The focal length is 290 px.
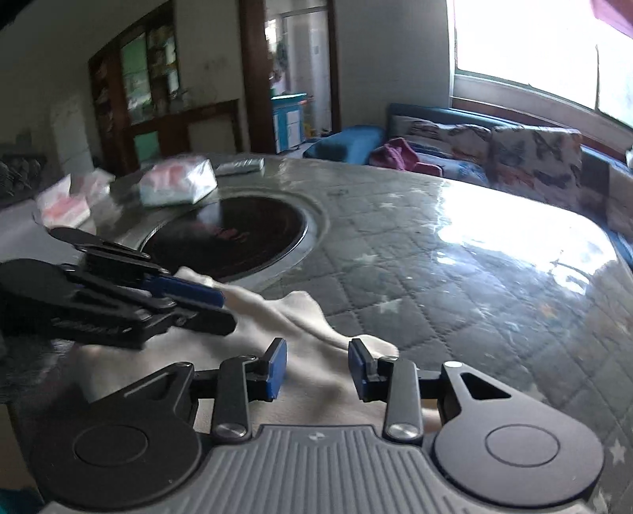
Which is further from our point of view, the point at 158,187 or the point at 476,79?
the point at 476,79

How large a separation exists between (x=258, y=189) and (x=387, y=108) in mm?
1583

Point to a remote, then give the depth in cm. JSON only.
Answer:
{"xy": [241, 165], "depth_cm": 57.8}

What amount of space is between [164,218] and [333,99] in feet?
6.06

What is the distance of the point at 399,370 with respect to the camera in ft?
0.29

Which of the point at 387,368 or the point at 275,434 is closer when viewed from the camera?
the point at 275,434

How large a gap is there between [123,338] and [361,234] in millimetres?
274

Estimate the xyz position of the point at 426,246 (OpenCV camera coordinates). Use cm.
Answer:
(12.4, -3.1, 31.4)

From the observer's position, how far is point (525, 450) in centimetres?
4.0

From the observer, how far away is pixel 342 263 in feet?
0.97

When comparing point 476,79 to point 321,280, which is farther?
point 476,79

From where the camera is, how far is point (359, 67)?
162.0cm

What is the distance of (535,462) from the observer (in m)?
0.04

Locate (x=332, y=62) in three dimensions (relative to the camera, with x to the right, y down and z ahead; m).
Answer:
(0.117, -1.472, 1.664)

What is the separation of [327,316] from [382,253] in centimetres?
10.7

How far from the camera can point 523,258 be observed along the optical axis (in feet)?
0.94

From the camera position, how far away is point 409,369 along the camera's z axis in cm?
8.7

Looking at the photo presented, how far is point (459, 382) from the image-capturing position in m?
0.07
